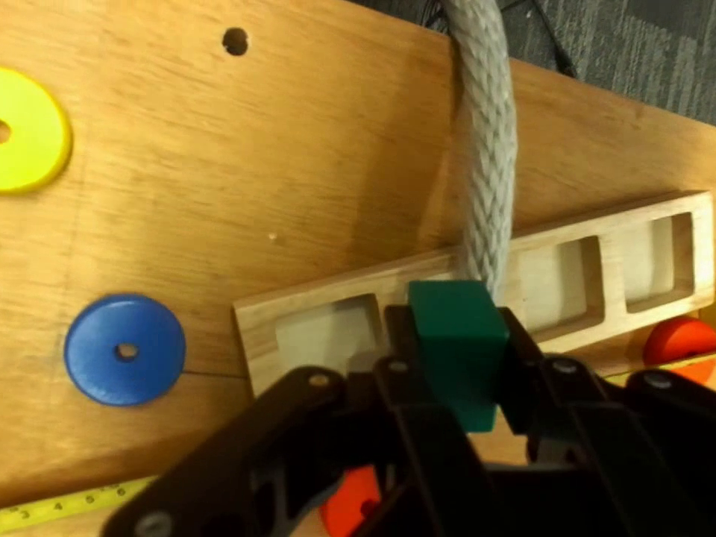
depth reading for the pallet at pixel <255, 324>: 186 millimetres
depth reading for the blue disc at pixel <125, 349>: 182 millimetres
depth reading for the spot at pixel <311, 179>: 197 millimetres
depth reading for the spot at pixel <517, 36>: 1030 millimetres
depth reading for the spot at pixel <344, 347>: 205 millimetres
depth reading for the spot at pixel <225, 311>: 195 millimetres
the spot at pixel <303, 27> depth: 188 millimetres
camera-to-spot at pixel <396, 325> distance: 153 millimetres
